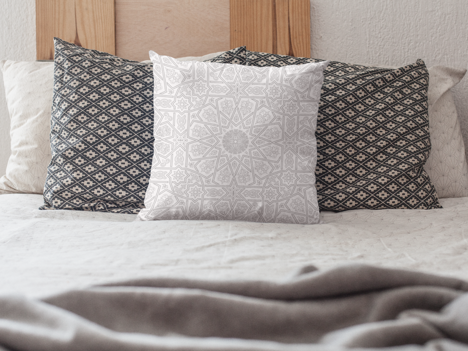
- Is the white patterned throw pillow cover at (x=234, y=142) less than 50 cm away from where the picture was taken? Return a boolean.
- false
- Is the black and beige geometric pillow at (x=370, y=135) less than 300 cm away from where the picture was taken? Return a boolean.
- true
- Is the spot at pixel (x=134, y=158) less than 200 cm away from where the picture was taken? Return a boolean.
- true
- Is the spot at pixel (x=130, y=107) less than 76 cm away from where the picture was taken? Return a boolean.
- false
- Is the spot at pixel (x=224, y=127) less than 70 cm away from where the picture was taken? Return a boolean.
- false
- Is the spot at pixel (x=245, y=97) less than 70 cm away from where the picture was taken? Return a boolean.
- false
